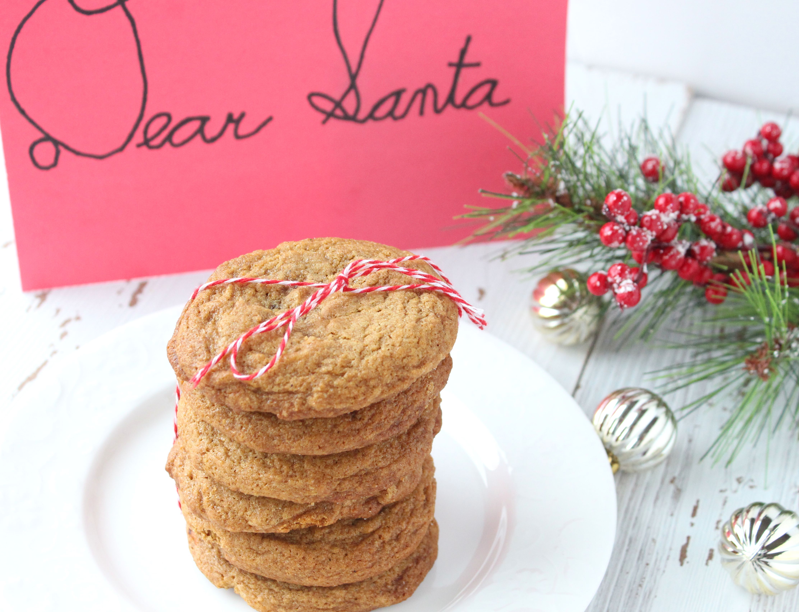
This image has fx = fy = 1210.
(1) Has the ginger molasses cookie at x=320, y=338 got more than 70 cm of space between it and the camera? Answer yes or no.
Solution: No.
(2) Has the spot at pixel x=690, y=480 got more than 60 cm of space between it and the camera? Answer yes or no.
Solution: No.
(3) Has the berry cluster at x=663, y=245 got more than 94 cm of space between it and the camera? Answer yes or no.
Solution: No.
